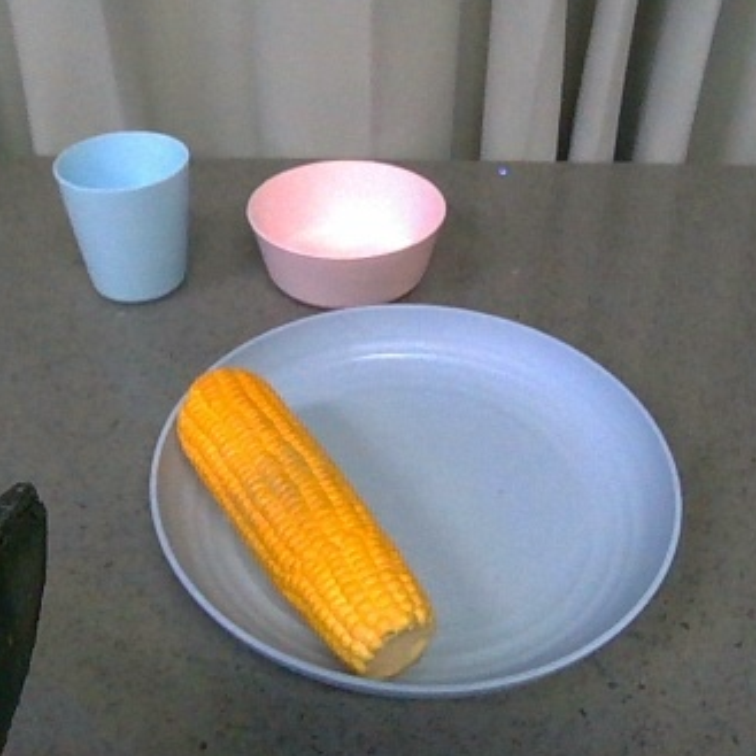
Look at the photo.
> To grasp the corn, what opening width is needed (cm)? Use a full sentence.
The corn is approximately 4 cm in width.
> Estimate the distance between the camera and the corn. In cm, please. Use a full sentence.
The corn is at a depth of 36 cm.
